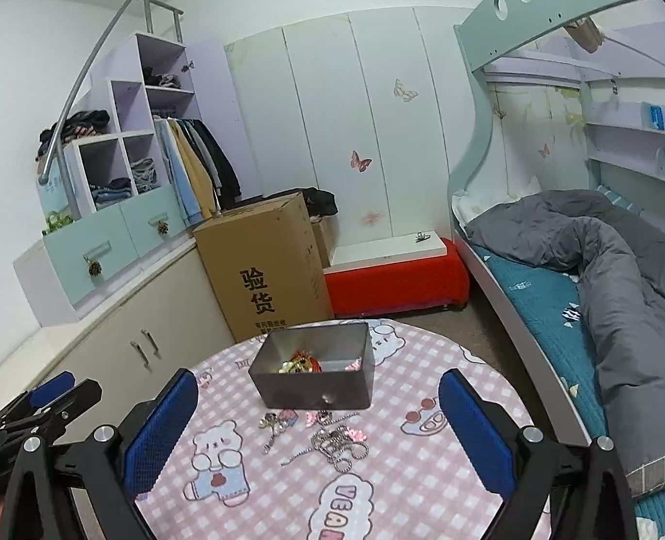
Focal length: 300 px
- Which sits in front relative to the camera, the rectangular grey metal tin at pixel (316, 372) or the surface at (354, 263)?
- the rectangular grey metal tin at pixel (316, 372)
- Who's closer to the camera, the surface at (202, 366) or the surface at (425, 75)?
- the surface at (202, 366)
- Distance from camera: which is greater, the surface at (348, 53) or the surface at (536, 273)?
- the surface at (348, 53)
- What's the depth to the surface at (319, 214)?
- ~158.4 cm
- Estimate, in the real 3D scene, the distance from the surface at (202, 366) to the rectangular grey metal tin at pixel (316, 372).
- ~27.6 cm
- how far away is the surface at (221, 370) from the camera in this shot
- ~46.1 cm
